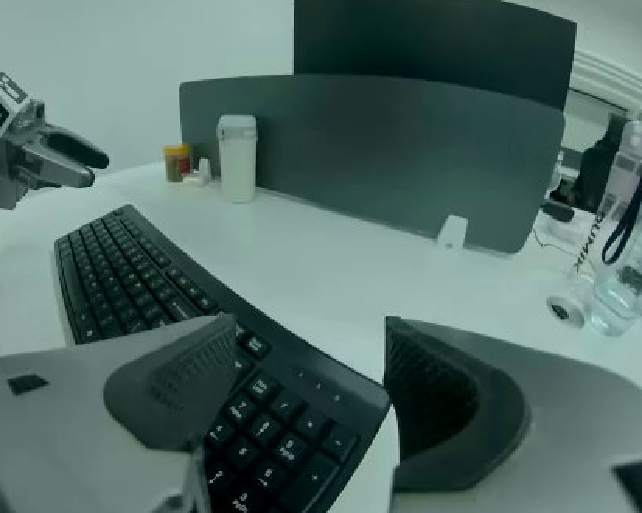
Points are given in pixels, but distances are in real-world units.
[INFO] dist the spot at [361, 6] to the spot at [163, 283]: 60.8 cm
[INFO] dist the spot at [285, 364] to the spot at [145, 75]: 155.2 cm
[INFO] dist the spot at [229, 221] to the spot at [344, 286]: 23.9 cm
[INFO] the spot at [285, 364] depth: 16.5 cm
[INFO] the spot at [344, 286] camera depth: 29.9 cm
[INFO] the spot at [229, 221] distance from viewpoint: 40.0 cm
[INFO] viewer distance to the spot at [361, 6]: 32.0 cm
